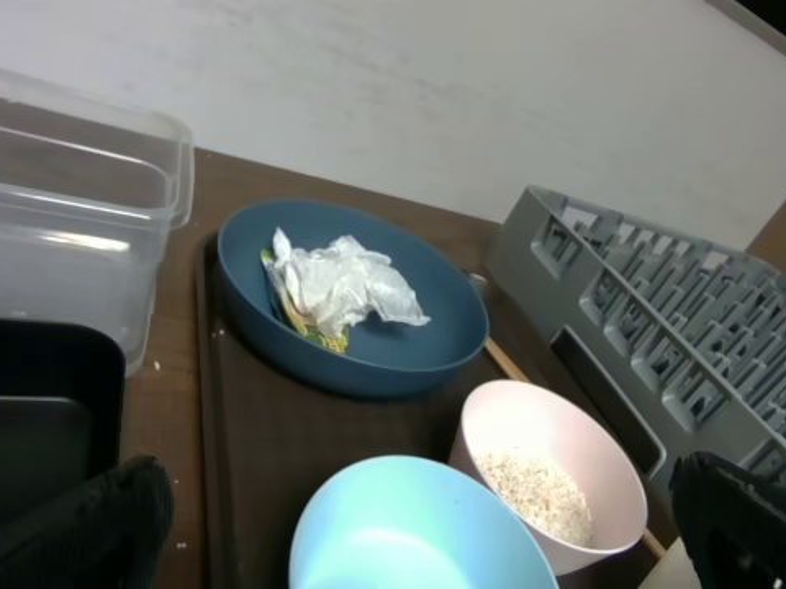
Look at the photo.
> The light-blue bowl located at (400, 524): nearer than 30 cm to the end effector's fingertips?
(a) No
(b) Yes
b
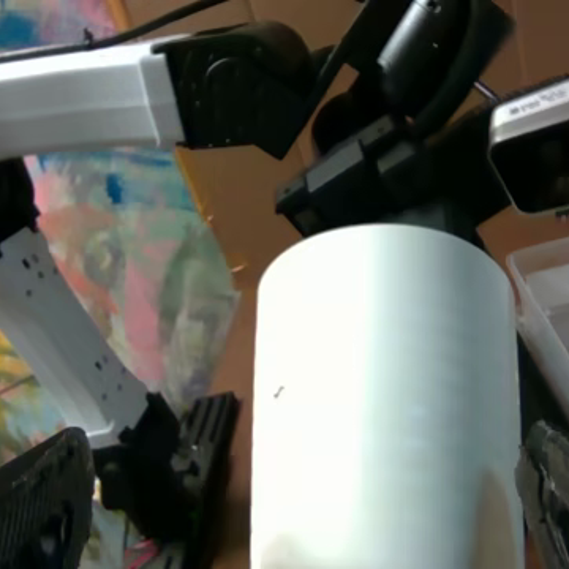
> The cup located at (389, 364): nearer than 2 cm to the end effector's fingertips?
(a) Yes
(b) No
b
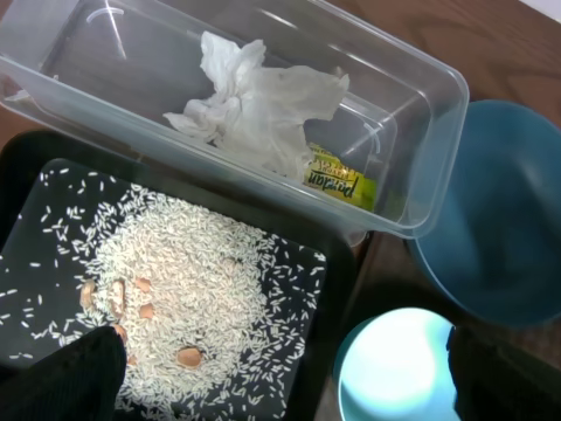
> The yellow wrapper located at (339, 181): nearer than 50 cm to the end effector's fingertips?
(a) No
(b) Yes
b
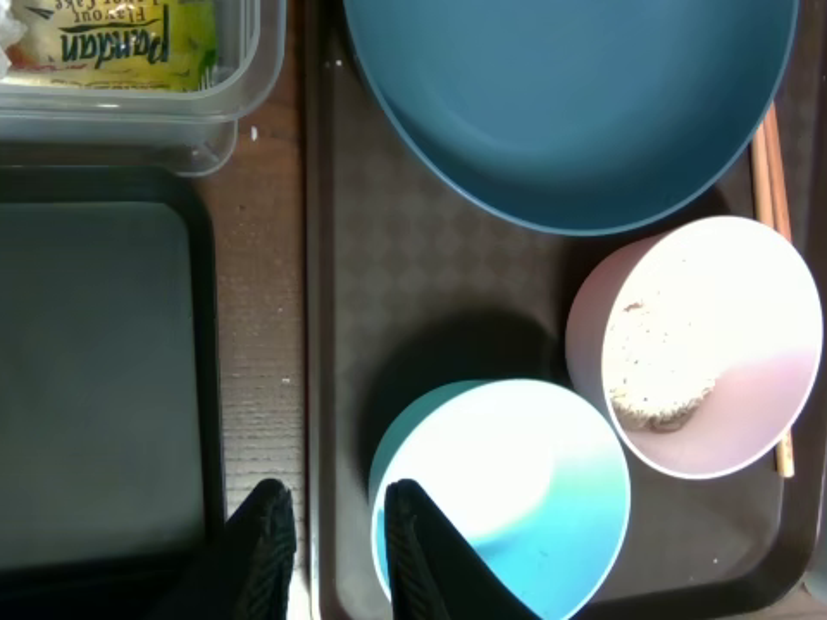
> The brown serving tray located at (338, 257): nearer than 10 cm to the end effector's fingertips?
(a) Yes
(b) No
b
